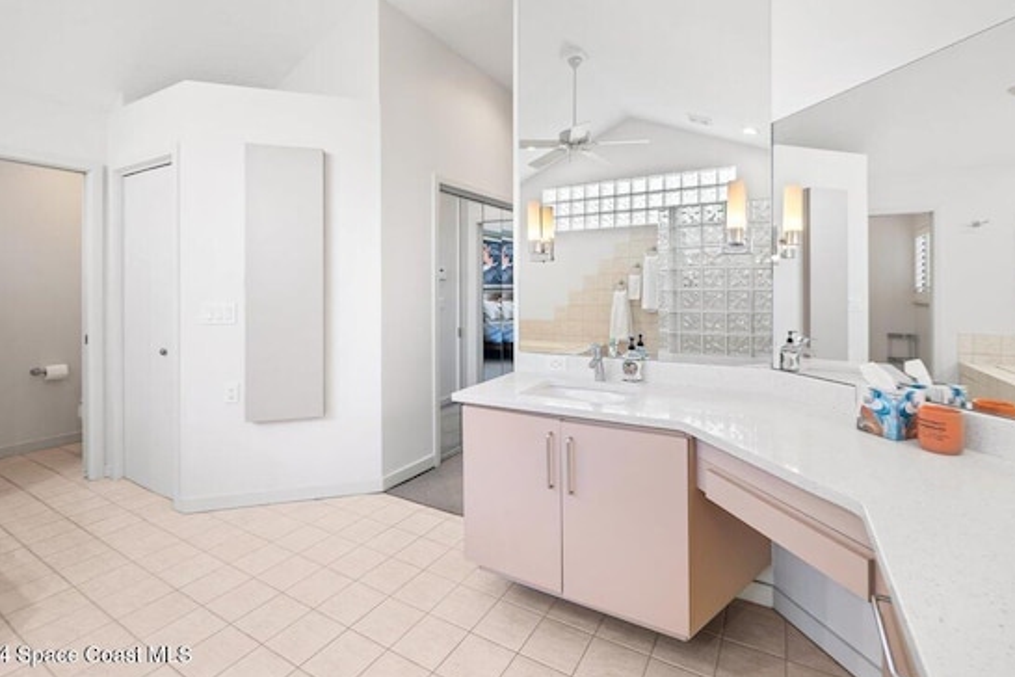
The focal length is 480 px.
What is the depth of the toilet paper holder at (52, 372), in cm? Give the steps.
Edges: (29, 375), (69, 370)
Real size ≈ 31.4 cm
Size in pixels = √((69 − 29)² + (375 − 370)²) = 40 px
Depth = focal length × real size ÷ size in pixels = 480 × 31.4 ÷ 40 = 376.8 cm
